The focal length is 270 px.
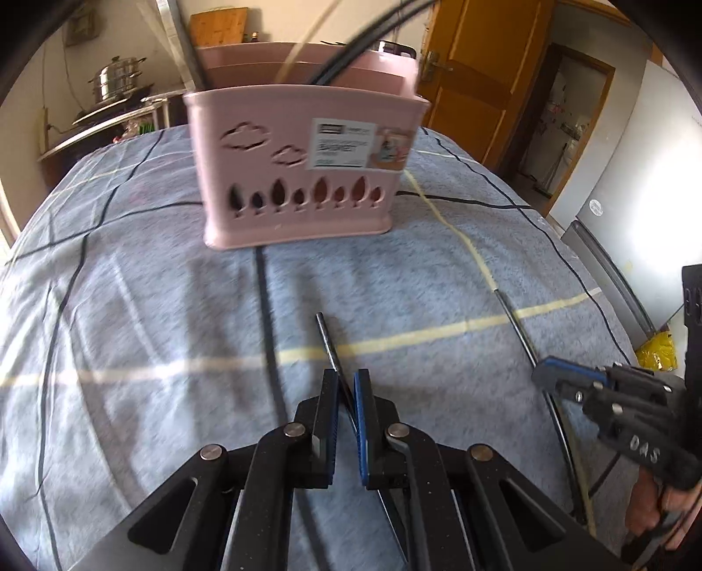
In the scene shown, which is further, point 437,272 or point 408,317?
point 437,272

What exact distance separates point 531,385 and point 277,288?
175 mm

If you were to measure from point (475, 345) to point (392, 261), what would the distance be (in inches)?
3.19

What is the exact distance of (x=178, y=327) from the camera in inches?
5.01

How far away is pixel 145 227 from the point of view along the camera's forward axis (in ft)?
0.552

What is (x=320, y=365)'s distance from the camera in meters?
0.132

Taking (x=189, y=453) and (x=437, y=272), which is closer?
(x=189, y=453)

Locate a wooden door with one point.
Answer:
(478, 79)

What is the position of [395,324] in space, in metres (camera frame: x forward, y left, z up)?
(0.155, -0.027, -0.010)

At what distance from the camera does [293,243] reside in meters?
0.180

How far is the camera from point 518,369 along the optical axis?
0.149 metres

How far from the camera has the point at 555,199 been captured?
76.82 inches

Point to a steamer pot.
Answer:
(116,83)

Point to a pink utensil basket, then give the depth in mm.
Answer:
(303,167), 147 mm

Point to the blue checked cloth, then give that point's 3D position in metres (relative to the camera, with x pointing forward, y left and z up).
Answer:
(131, 307), at (0.127, 0.133, 0.000)

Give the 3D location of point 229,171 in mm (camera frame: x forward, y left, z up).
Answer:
(132, 69, 80)

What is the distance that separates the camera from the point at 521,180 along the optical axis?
8.435 ft

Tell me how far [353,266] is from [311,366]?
0.075 meters

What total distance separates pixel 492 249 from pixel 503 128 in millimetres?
1699

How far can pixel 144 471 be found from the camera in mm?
80

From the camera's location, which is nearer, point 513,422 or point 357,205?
point 513,422
